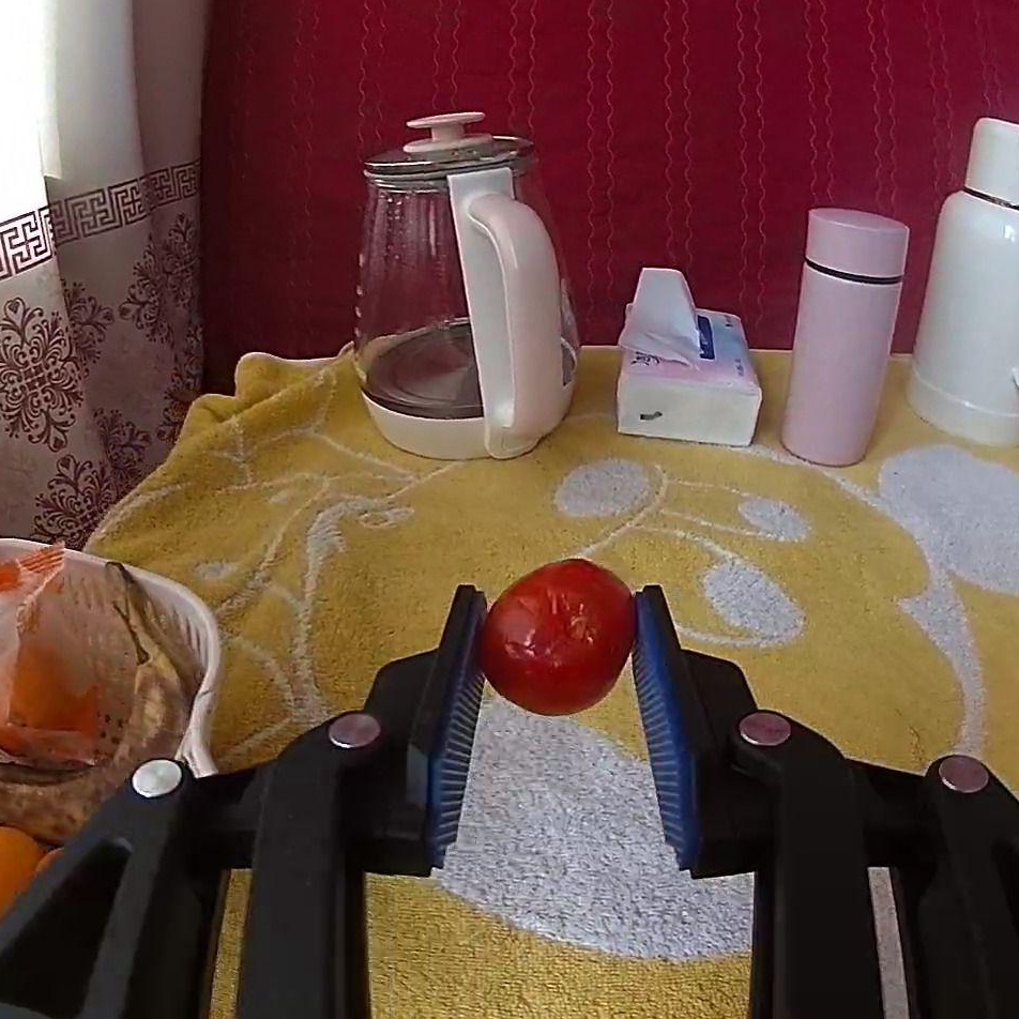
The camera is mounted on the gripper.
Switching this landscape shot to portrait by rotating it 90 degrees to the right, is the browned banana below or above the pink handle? above
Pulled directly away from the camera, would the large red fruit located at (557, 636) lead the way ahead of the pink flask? no
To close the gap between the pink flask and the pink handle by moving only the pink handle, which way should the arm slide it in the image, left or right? right
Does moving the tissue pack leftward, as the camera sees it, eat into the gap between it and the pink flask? no
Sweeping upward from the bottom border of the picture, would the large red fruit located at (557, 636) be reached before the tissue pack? yes
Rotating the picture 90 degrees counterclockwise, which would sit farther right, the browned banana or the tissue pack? the browned banana
